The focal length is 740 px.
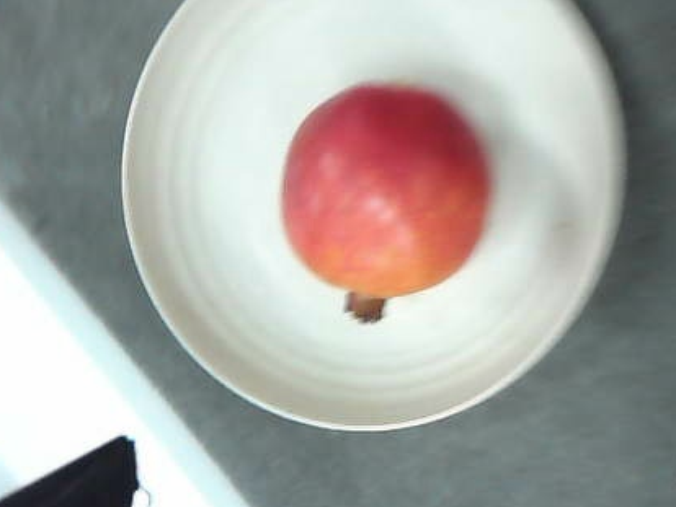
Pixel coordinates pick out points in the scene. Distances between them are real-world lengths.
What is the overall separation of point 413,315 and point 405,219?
81mm

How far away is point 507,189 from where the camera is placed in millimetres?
303

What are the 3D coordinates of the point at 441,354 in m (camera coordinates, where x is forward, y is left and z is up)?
(0.308, -0.044, -0.043)

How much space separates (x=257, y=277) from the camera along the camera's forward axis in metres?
0.330

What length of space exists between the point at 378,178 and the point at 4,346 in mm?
225

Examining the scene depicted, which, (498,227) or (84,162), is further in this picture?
(84,162)

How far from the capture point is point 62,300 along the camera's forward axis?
0.361m

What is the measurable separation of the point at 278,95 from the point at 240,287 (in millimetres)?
85

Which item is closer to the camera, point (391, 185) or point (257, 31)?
point (391, 185)

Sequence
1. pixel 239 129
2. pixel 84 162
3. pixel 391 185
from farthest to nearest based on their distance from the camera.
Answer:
pixel 84 162 > pixel 239 129 > pixel 391 185

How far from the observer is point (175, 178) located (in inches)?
12.94

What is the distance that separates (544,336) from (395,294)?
6.5cm

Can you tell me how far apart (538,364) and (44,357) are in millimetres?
230

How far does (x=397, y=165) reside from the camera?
24.2 centimetres

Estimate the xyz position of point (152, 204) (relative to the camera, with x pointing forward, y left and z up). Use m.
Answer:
(0.327, 0.079, 0.021)

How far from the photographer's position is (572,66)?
0.279 metres

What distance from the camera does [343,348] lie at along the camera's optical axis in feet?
1.058

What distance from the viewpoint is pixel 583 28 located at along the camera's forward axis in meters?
0.296

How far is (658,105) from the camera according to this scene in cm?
28.9

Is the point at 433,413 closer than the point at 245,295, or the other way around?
the point at 433,413

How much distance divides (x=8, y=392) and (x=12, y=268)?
59 mm

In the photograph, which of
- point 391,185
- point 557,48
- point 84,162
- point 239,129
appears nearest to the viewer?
point 391,185

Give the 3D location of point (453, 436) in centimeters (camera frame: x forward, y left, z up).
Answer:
(31.5, -5.0, -8.0)
